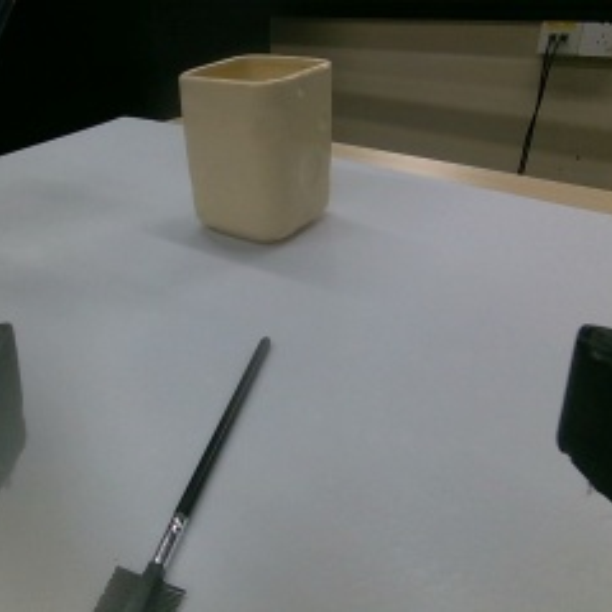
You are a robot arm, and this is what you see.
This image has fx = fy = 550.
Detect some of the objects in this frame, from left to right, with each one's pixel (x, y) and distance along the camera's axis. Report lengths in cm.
beige cup: [258, 126]; 33.7 cm
white power outlet: [569, 47]; 122.9 cm

